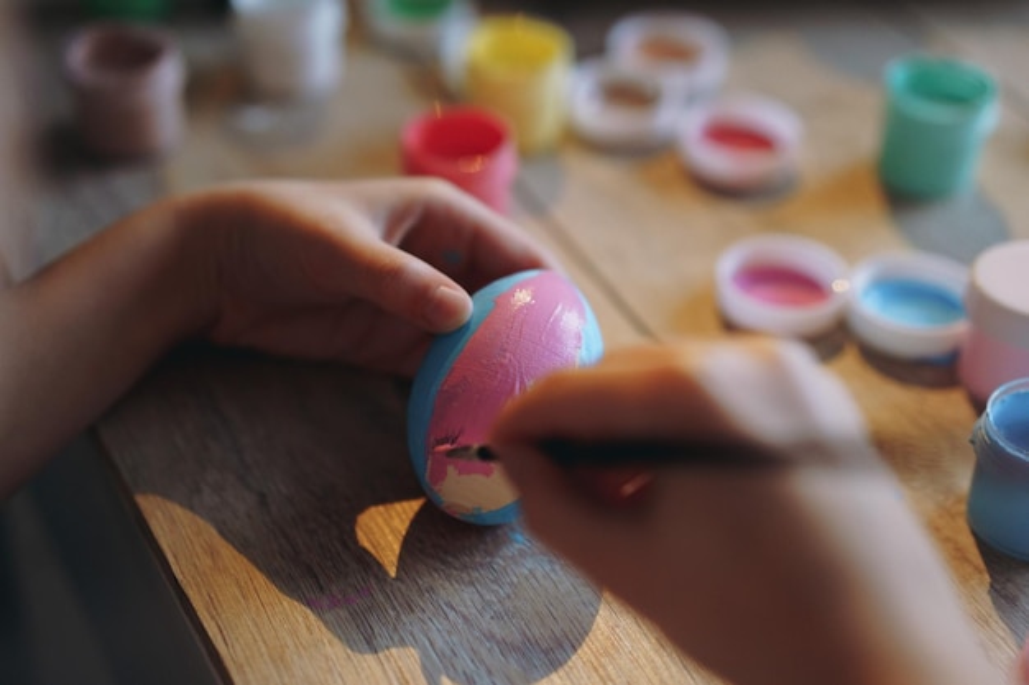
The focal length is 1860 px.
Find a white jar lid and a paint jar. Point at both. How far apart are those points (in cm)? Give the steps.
White jar lid: pixel (781, 285), depth ~ 51.6 cm
Paint jar: pixel (934, 125), depth ~ 53.3 cm
Gap in the image plane ~ 6.5 cm
Depth gap = 53.3 - 51.6 = 1.7 cm
Distance = sqrt(gap in the image plane**2 + depth gap**2) = sqrt(6.5**2 + 1.7**2) = 6.7 cm
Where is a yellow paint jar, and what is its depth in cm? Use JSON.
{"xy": [521, 76], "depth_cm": 55.7}
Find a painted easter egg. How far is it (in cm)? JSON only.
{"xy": [487, 381], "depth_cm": 42.0}
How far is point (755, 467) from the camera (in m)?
0.352
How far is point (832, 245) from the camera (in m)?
0.530
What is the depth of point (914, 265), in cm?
50.9
